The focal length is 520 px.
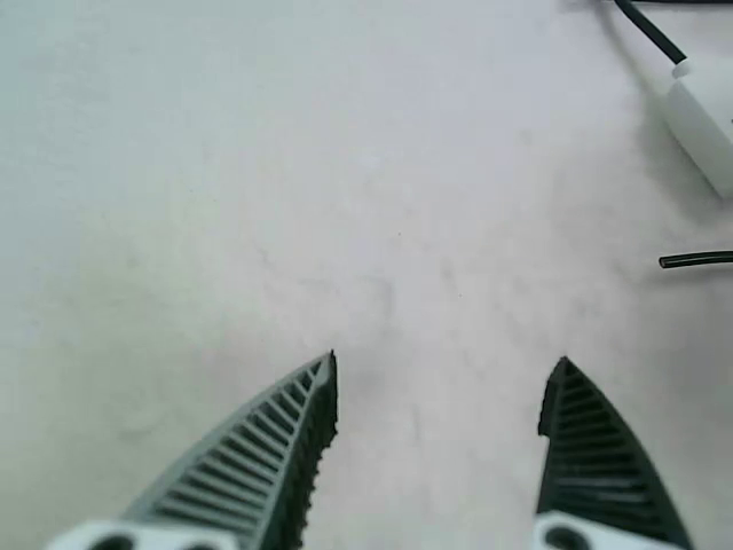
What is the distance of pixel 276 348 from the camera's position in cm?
20.3

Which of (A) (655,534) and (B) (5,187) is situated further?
(B) (5,187)

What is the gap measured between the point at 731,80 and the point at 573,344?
118 millimetres

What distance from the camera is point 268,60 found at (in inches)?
10.19

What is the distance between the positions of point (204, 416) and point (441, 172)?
0.452ft

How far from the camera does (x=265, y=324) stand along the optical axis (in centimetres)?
20.8

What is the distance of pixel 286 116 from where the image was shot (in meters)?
0.245

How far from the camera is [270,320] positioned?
20.8 cm

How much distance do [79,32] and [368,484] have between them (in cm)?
28.0

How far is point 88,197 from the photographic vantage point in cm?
24.2

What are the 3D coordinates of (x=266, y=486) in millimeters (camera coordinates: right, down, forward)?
(-17, 35, 86)

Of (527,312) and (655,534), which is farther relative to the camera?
(527,312)

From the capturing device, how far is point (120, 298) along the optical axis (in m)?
0.221

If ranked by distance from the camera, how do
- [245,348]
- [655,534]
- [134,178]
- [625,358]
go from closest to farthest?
[655,534] < [625,358] < [245,348] < [134,178]

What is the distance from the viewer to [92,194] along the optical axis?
24.3cm

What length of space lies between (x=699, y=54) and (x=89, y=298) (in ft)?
0.932

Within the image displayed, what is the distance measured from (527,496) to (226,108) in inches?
8.33

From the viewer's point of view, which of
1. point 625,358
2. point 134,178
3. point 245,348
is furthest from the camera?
point 134,178

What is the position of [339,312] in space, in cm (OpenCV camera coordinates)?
(-1.1, 1.5, 20.5)

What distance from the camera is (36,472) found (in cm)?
19.9

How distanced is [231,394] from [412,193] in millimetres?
110

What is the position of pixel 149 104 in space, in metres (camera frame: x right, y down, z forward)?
(-0.109, -0.084, 0.258)
